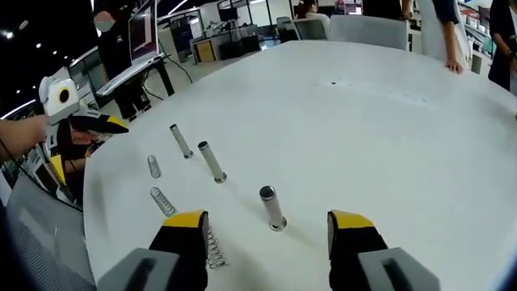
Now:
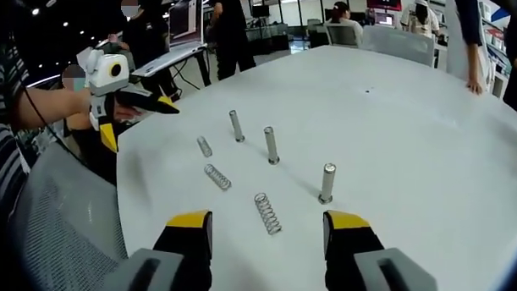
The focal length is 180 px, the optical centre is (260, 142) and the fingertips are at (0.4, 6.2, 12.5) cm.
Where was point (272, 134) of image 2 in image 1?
[210, 150]
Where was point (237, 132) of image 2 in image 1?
[183, 147]
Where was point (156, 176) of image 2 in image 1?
[113, 202]
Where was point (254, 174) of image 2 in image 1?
[201, 196]
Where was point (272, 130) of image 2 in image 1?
[207, 145]
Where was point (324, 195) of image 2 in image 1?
[274, 221]
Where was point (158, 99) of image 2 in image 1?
[107, 119]
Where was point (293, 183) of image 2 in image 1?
[241, 204]
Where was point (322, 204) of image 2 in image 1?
[276, 231]
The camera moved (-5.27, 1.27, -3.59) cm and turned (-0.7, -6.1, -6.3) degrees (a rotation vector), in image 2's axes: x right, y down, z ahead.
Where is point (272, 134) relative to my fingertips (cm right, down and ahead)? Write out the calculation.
Match in image 1: (210, 150)
Lens distortion: small
With the camera's turn undone = (210, 150) rotated by (0.7, 6.1, 6.3) degrees = (230, 143)
Disparity in x = 230 − 272 = -42 px
Pixels from centre = 230 − 260 = -30 px
Depth = (focal length × move right − pixels from centre × move ahead) ÷ disparity = (180 × (-5.27) − (-30) × (-3.59)) ÷ (-42) = (-948.6 − 107.7) ÷ (-42) = -1056.3 ÷ (-42) = 25.1 cm
Right of the camera = (x − centre x) × depth ÷ focal length = (272 − 260) × 25.1 ÷ 180 = 1.7 cm
Down from the camera = (y − centre y) × depth ÷ focal length = (134 − 142) × 25.1 ÷ 180 = -1.1 cm
Offset = (right, down, depth) − fingertips = (1.7, -1.1, 25.1) − (0.4, 6.2, 12.5) = (1.3, -7.3, 12.6) cm
If I closed now, would that point be between the fingertips? no
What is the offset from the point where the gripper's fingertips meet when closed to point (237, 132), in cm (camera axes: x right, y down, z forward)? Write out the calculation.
Match in image 1: (183, 147)
Lens distortion: too large to triangulate
Depth by eye ≈ 32.5 cm
Right of the camera = (x − centre x) × depth ÷ focal length = (237 − 260) × 32.5 ÷ 180 = -4.2 cm
Down from the camera = (y − centre y) × depth ÷ focal length = (132 − 142) × 32.5 ÷ 180 = -1.8 cm
Offset = (right, down, depth) − fingertips = (-4.2, -1.8, 32.5) − (0.4, 6.2, 12.5) = (-4.6, -8.0, 20.0) cm
If I closed now, would that point be between the fingertips? no
